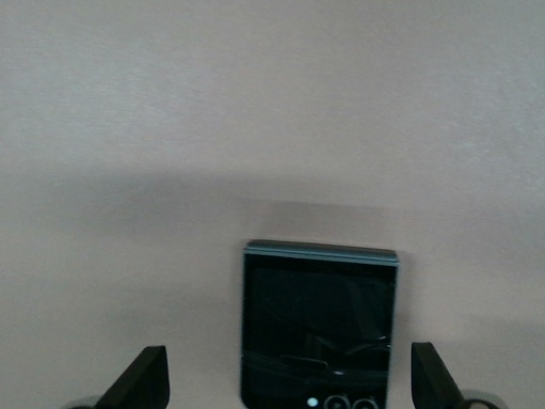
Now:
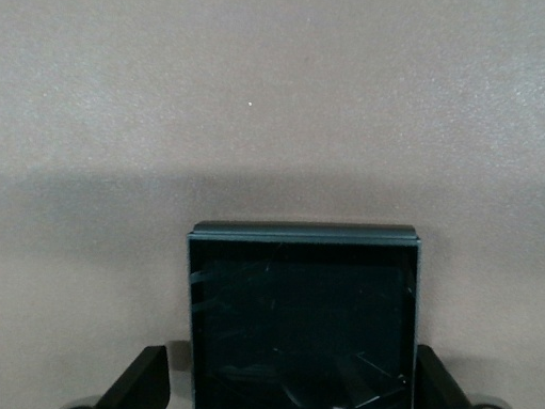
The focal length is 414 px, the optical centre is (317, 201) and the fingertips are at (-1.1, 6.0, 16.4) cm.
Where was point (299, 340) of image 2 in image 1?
[314, 323]
